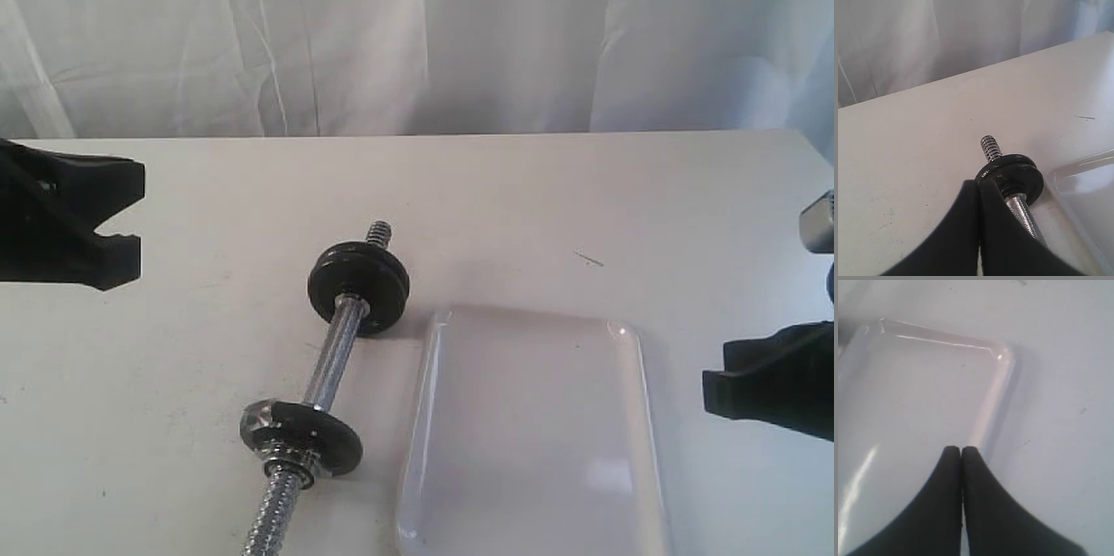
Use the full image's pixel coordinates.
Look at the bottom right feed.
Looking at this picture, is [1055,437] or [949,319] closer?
[1055,437]

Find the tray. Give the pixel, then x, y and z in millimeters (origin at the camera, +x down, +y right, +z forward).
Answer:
(996, 388), at (-31, 22, 311)

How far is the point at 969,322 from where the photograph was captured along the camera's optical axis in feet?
1.164

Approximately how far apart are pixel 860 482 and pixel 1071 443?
20.3cm

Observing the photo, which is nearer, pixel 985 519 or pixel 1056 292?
pixel 985 519

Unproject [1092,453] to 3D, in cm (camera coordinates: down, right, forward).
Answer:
(3.2, 10.4, 27.4)

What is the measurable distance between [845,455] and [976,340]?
191mm

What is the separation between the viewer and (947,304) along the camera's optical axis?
1.219 feet

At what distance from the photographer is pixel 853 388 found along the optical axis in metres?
0.327

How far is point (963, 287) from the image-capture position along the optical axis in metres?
0.383

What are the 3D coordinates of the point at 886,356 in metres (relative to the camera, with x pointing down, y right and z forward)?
(-0.073, -0.106, 0.342)

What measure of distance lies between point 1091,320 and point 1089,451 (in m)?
0.157

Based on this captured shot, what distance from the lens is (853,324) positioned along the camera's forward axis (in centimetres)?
37.1

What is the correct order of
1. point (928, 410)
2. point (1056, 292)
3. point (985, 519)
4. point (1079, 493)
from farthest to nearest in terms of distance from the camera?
1. point (1056, 292)
2. point (928, 410)
3. point (1079, 493)
4. point (985, 519)

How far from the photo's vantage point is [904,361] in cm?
33.6

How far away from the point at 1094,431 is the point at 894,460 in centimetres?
19.2

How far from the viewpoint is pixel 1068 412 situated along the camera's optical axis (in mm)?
293

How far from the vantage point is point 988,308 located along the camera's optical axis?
0.361 metres
